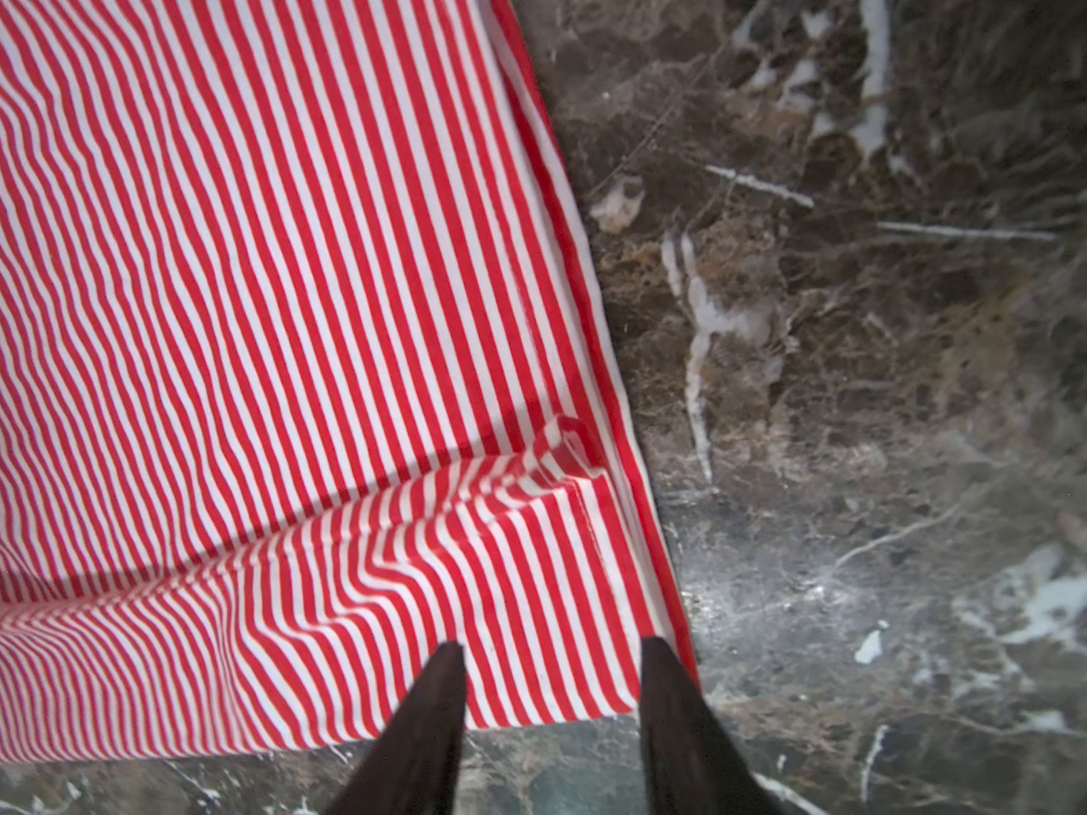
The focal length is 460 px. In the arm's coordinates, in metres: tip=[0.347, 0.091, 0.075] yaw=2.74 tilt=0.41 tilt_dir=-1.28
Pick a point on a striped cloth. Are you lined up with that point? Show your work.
Striped cloth: at (270, 454)
Where the gripper would land: (596, 540)
Offset right in the picture ≈ -0.132 m
Offset up in the picture ≈ 0.018 m
Picture right, in the arm's axes = (cos(yaw), sin(yaw)) = (cos(2.74), sin(2.74)) = (-0.920, 0.391)
Picture up, in the arm's axes = (-sin(yaw), cos(yaw)) = (-0.391, -0.920)
Move = offset right * picture right + offset up * picture up = -0.132 * (-0.920, 0.391) + 0.018 * (-0.391, -0.920) = (0.114, -0.068) m
Goal = tip + move = (0.347, 0.091) + (0.114, -0.068) = (0.461, 0.023) m
Length of the move = sqrt(0.114^2 + (-0.068)^2) = 0.133 m
Lined up (within 0.02 m)? 0.133 >= 0.02, so no
